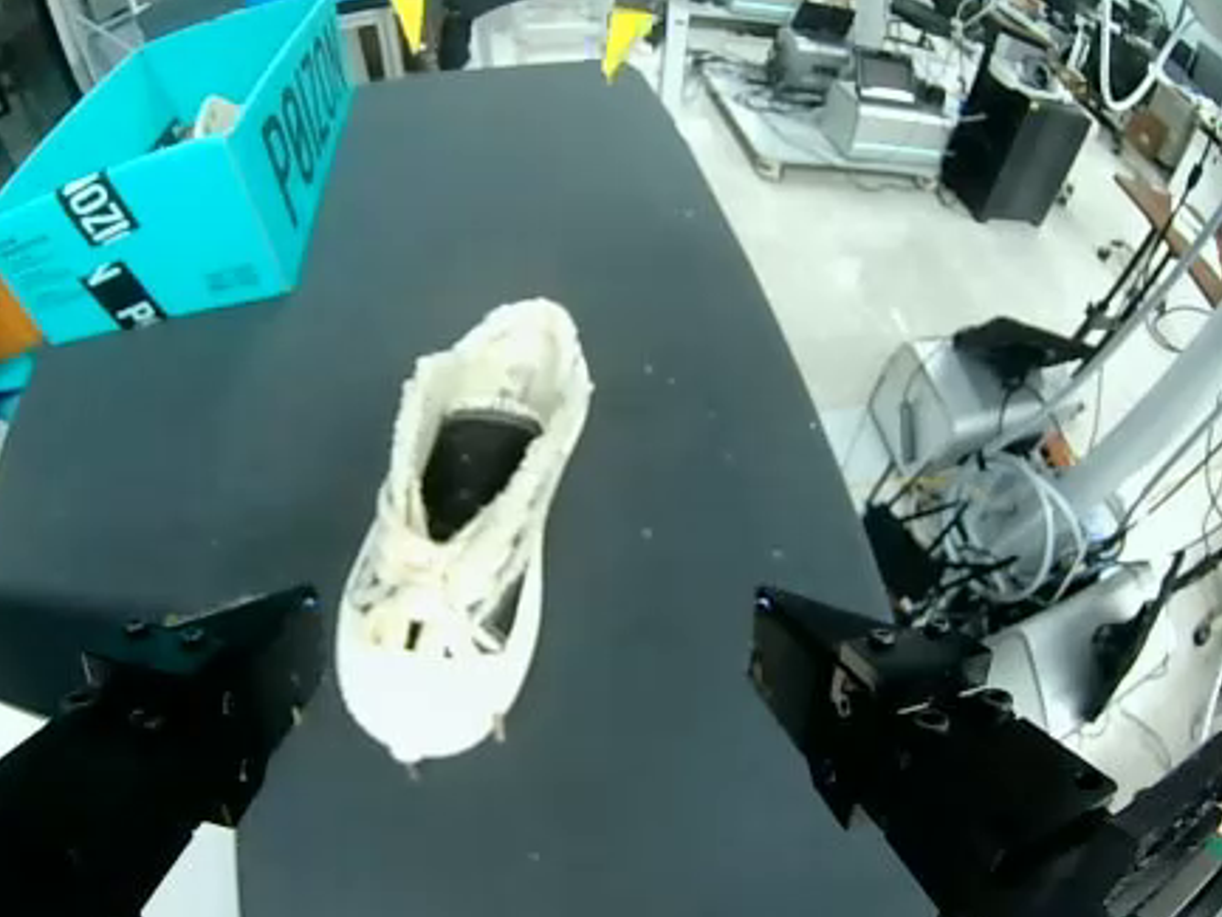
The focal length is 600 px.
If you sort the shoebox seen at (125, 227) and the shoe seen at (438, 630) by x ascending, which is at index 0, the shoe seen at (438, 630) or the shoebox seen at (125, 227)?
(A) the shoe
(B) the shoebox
B
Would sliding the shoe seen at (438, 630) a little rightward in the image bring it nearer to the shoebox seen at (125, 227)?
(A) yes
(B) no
B
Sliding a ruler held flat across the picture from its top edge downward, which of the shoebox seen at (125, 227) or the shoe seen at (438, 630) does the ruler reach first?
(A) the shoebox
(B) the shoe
A
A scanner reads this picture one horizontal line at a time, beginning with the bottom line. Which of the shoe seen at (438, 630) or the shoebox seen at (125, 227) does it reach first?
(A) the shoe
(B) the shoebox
A
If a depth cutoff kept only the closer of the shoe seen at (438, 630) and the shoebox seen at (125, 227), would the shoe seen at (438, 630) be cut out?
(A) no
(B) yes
A
